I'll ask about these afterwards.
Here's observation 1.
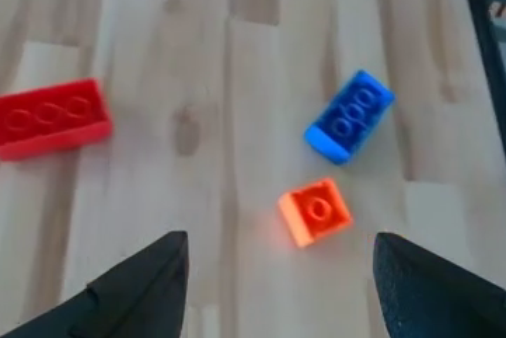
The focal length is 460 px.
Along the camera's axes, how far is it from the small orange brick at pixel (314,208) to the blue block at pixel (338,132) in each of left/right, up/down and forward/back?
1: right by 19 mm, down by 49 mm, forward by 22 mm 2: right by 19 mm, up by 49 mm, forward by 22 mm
2
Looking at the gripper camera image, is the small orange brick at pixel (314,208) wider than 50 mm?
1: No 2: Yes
1
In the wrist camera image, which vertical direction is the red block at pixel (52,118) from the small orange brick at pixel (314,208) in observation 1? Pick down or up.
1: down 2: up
2
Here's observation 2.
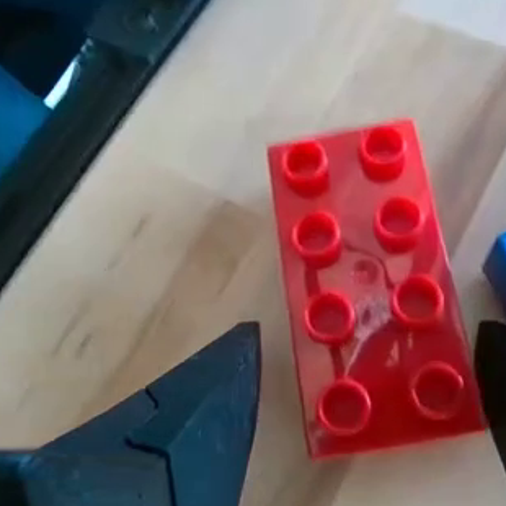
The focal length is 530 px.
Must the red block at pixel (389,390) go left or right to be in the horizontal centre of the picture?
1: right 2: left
2
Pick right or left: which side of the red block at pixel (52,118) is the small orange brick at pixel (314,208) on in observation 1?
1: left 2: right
2
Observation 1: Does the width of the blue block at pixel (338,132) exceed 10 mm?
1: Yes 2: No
1
